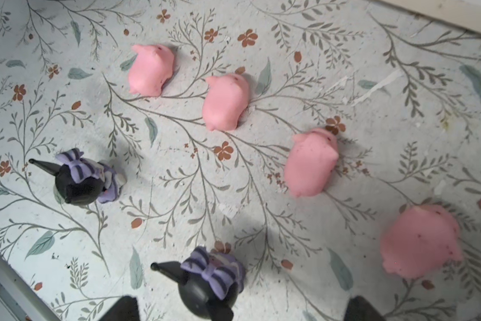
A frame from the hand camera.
| the end pink toy at pixel 150,71 span across | 35 mm |
| distance the end pink toy at pixel 150,71 to the placed toy at pixel 420,240 | 223 mm |
| range to the placed toy at pixel 420,240 | 163 mm |
